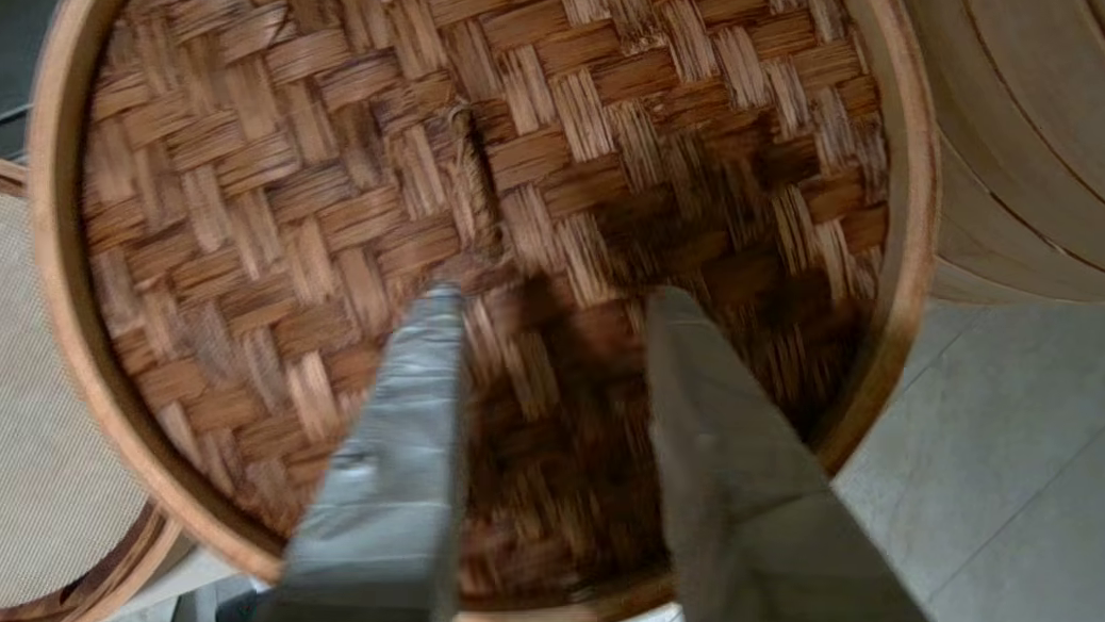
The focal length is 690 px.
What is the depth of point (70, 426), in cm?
39.2
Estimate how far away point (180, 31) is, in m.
0.209
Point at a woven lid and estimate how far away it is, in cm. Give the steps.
Position in the image: (644, 50)
Opposite edges: (89, 266), (879, 266)
Size in the image = 879 - 89 = 790 px
True size ≈ 24.8 cm
Depth = focal length × true size / size in the image = 690 × 24.8 / 790 = 21.7 cm
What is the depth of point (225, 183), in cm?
20.7
